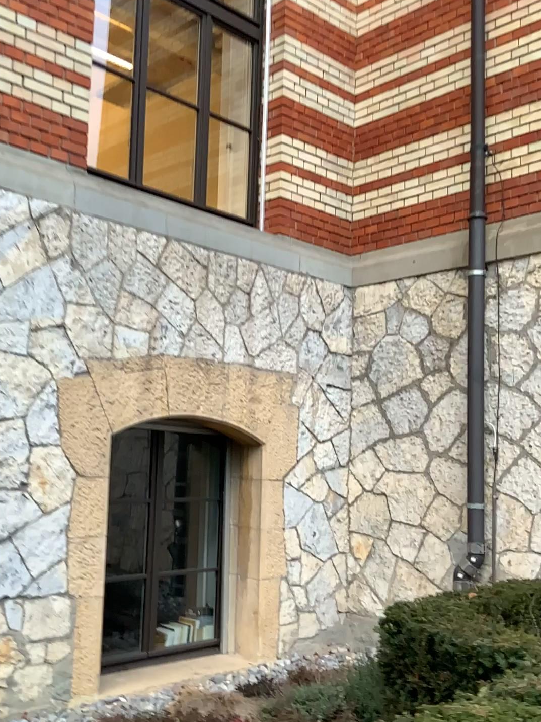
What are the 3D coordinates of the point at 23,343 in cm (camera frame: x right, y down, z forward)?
(-137, -10, 440)

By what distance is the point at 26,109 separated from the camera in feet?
15.2

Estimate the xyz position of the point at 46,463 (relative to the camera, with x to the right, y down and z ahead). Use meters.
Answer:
(-1.27, 0.58, 4.45)

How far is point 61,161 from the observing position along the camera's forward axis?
15.6 ft

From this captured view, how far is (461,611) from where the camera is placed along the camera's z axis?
327 centimetres

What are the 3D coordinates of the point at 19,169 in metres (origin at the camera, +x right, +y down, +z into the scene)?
(-1.42, -1.08, 4.51)

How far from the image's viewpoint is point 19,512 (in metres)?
4.30

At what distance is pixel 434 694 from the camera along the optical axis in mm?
3039

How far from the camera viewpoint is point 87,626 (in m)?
4.53

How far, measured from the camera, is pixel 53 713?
13.9ft

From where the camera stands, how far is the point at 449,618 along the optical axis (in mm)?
3087

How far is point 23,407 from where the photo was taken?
436 centimetres
